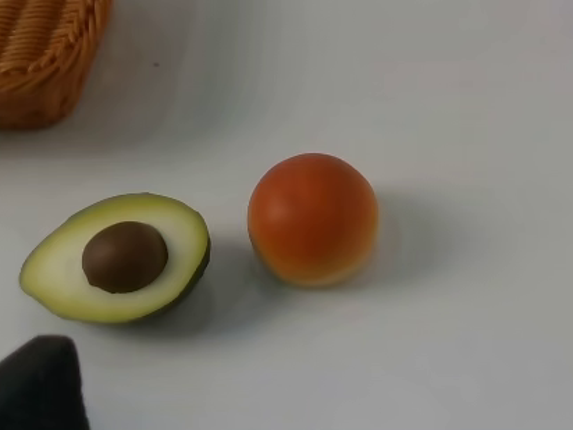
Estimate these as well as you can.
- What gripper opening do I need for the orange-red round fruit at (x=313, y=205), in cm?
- 6 centimetres
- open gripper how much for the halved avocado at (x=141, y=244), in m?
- 0.08 metres
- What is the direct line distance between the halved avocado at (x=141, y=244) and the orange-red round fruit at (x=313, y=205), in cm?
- 8 centimetres
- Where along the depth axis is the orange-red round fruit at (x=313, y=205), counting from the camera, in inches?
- 16 inches
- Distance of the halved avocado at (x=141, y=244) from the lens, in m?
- 0.39 metres
